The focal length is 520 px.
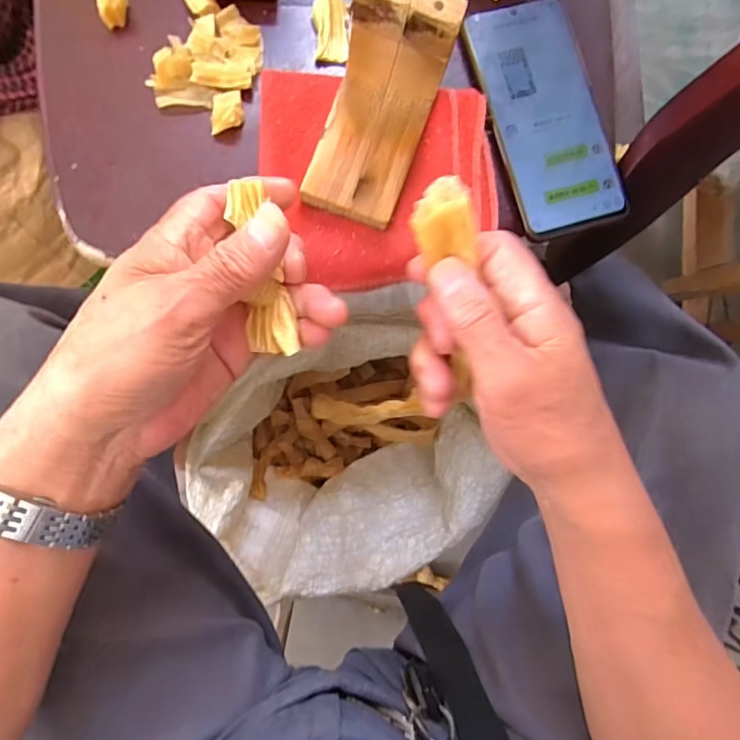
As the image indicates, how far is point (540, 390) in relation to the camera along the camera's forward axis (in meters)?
0.219

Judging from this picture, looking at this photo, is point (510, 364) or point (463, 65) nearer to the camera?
point (510, 364)

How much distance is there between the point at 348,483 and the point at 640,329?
1.114 feet

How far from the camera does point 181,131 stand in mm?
350

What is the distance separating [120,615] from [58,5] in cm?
39.7

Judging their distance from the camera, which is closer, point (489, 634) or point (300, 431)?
point (489, 634)

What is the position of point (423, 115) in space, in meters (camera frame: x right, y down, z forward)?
(0.035, -0.166, 0.344)

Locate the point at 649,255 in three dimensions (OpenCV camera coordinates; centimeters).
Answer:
(42.4, -17.3, 79.7)

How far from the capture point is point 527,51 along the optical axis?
1.207ft

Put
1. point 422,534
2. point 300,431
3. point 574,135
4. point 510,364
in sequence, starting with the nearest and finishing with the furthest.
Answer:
point 510,364 → point 574,135 → point 422,534 → point 300,431

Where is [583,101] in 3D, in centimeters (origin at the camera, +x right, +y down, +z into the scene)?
(14.8, -18.5, 36.6)

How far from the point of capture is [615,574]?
0.779ft

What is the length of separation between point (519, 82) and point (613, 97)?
3.28 inches

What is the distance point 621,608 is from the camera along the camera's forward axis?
0.243 metres

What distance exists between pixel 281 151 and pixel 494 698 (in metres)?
0.386

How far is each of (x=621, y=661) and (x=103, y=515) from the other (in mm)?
255

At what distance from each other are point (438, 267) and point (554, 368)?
6.8 centimetres

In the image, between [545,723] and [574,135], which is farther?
[574,135]

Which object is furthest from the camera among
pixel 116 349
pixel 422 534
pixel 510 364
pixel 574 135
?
pixel 422 534

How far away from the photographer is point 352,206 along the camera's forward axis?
33.2cm

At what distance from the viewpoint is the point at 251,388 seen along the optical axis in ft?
1.577

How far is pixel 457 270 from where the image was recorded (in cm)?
23.5

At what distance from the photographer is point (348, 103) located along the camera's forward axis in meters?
0.339
